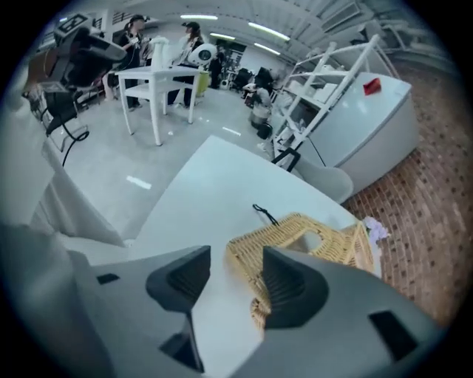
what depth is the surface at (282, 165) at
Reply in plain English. The surface at (282, 165) has a depth from the camera of 136 cm.
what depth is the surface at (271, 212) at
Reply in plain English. The surface at (271, 212) has a depth from the camera of 22 cm.
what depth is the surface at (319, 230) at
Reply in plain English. The surface at (319, 230) has a depth from the camera of 16 cm.
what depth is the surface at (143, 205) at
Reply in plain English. The surface at (143, 205) has a depth from the camera of 79 cm.
